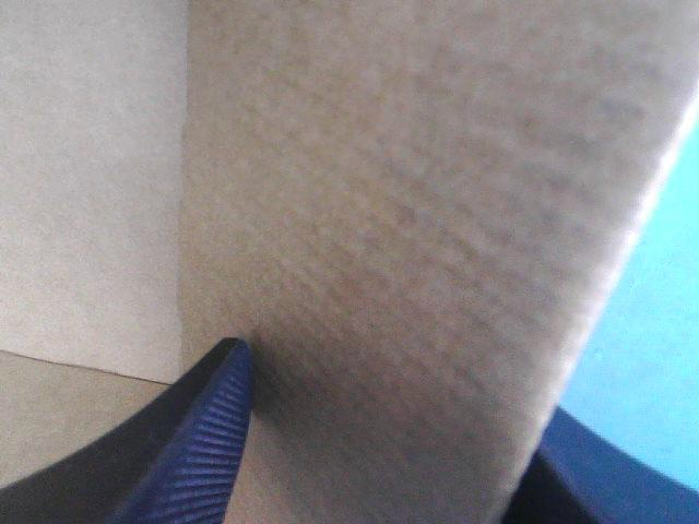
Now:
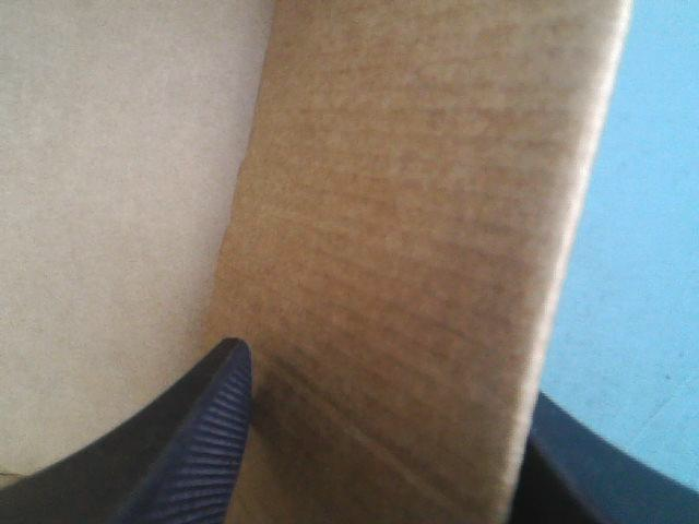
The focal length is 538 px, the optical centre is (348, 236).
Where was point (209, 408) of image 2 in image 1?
on the gripper
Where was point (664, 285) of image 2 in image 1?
out of view
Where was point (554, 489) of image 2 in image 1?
on the gripper
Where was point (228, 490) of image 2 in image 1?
on the gripper
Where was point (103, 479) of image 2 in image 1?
on the gripper
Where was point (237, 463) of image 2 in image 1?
on the gripper
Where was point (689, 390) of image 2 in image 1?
out of view
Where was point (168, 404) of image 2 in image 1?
on the gripper
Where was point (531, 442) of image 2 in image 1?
on the gripper
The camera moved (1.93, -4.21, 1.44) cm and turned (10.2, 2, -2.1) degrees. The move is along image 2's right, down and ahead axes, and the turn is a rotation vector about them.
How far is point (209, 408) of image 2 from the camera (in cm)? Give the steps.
In image 1: it moves with the camera, so can't triangulate
Estimated depth ≈ 9.0 cm
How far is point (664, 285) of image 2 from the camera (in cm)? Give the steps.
In image 1: out of view, so can't triangulate
Estimated depth ≈ 19.2 cm
